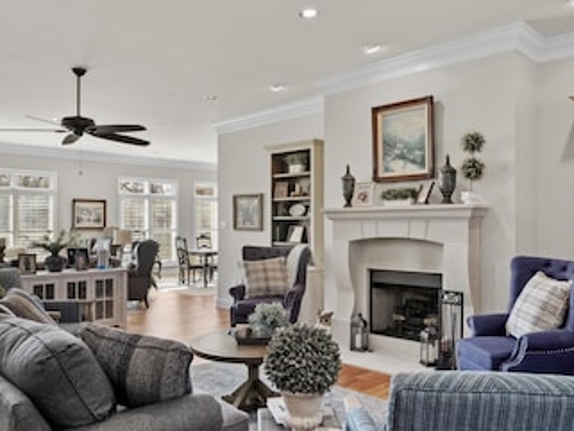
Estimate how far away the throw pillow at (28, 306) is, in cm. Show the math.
Opposite edges: (3, 295), (57, 323)
Physical size ≈ 33.8 cm
Size in the image = √((57 - 3)² + (323 - 295)²) = 61 px
Focal length ≈ 530 px
Distance = focal length · physical size / size in the image = 530 · 33.8 / 61 = 293.7 cm
